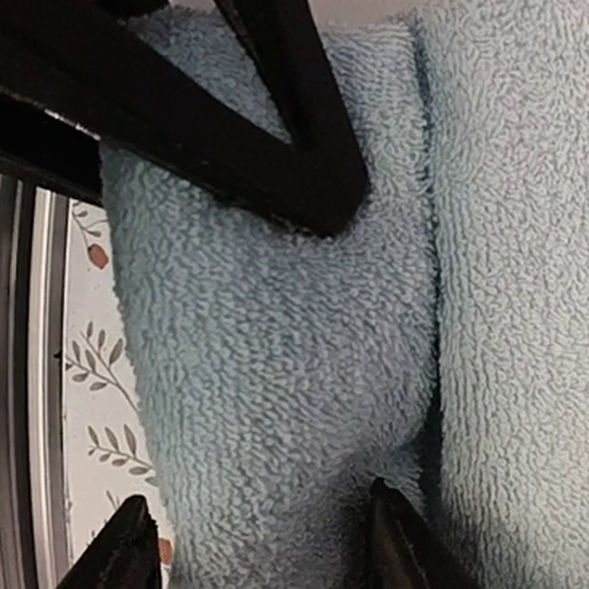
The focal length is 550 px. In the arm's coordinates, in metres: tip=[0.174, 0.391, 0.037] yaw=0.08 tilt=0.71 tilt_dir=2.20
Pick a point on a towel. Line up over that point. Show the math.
Towel: at (547, 266)
Where the gripper would land: (262, 518)
Offset right in the image ≈ 0.053 m
Offset up in the image ≈ 0.044 m
Image right, in the arm's axes = (cos(yaw), sin(yaw)) = (cos(0.08), sin(0.08)) = (0.997, 0.080)
Image up, in the arm's axes = (-sin(yaw), cos(yaw)) = (-0.080, 0.997)
Move = offset right × image right + offset up × image up = 0.053 × (0.997, 0.080) + 0.044 × (-0.080, 0.997) = (0.049, 0.048) m
New position = tip + move = (0.174, 0.391) + (0.049, 0.048) = (0.223, 0.439) m
Length of the move = √(0.049² + 0.048²) = 0.069 m
Already lined up (within 0.02 m)? 0.069 ≥ 0.02, so no
